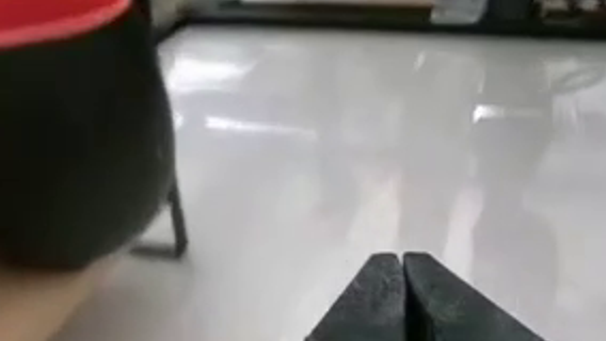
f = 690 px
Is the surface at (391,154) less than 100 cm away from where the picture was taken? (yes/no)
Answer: yes
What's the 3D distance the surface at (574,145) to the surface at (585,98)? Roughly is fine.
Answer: 9 cm
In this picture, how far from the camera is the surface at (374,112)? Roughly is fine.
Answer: 55 cm
